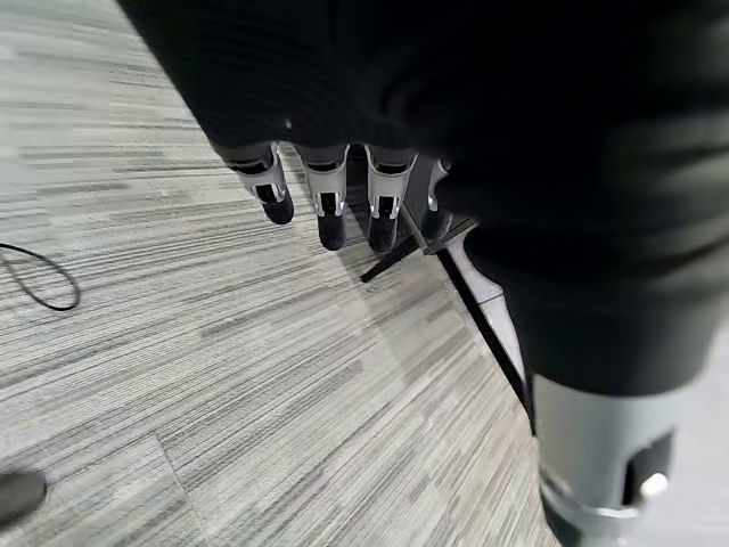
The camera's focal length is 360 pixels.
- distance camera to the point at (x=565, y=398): 0.07m
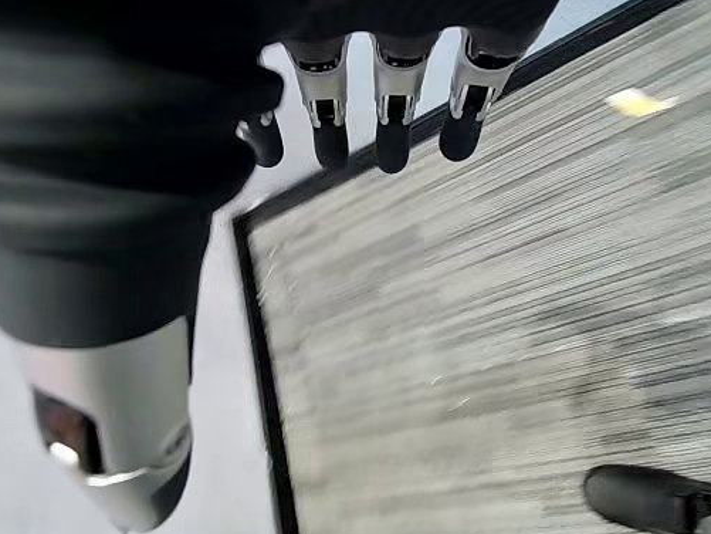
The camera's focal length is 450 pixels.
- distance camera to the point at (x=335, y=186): 0.80m
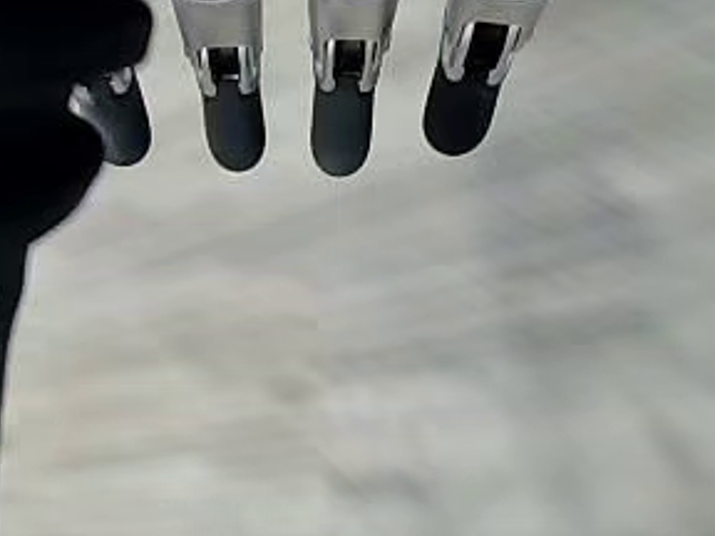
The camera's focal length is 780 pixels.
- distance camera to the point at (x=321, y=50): 0.17m
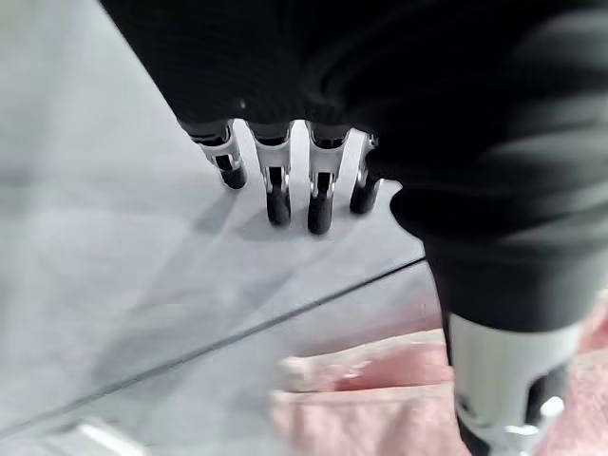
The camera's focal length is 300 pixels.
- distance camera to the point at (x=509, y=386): 0.08m
